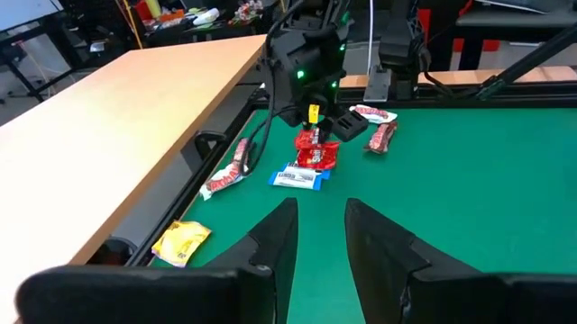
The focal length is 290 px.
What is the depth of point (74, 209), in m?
0.551
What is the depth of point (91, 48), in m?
2.437
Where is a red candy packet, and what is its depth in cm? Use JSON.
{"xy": [317, 157], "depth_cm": 54.2}
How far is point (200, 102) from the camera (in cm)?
81.5
